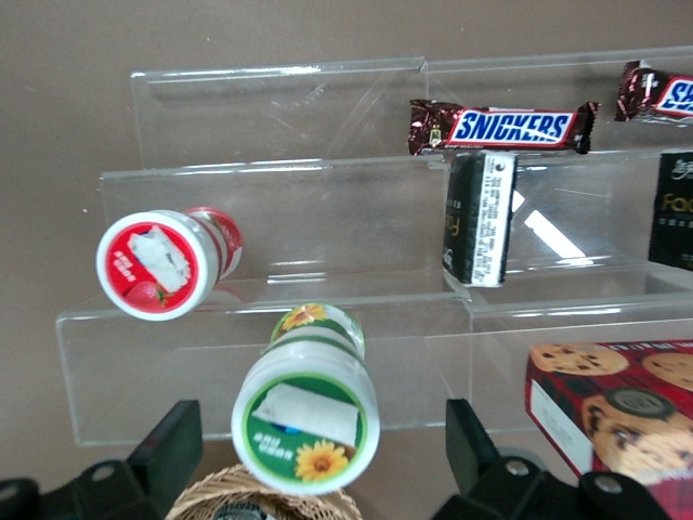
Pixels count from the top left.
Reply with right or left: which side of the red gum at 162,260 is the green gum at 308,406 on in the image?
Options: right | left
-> right
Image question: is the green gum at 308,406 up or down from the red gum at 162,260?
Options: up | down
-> down
